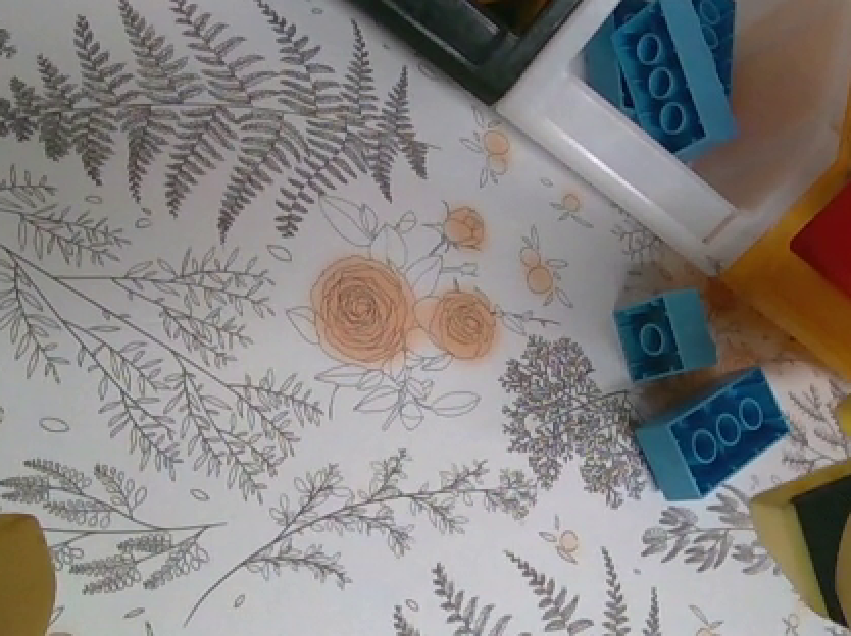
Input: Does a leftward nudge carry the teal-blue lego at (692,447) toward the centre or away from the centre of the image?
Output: toward the centre
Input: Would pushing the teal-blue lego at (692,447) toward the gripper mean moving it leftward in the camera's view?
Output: yes
